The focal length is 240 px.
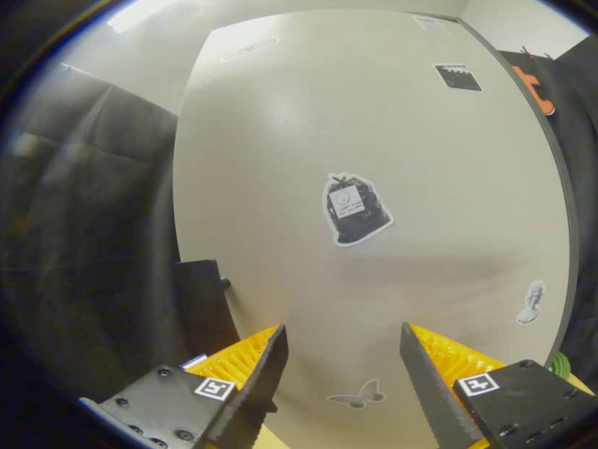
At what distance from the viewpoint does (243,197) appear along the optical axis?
168mm

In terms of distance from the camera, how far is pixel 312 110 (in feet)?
0.54

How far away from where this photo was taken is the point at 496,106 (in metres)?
0.12

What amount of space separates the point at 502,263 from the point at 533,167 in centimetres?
9.4

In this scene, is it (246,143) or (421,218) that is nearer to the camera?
(421,218)

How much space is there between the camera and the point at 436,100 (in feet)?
0.45

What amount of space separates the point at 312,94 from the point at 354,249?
14.2 cm

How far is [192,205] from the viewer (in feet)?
0.59

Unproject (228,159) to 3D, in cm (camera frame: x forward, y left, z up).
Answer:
(17.7, 5.7, 5.8)

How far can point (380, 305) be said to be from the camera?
0.13 metres

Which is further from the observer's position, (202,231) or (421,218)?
(202,231)

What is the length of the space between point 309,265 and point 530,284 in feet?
0.54

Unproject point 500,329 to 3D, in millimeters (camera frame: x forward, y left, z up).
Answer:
(106, -137, -87)

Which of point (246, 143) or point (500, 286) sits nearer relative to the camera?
point (500, 286)

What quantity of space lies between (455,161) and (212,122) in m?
0.20

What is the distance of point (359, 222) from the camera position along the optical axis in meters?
0.14

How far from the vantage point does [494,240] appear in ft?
0.39

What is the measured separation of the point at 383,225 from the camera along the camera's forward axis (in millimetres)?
140

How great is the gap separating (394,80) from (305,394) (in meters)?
0.30

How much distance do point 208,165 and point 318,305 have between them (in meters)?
0.15

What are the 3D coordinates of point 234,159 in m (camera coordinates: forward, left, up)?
(0.175, 0.052, 0.057)
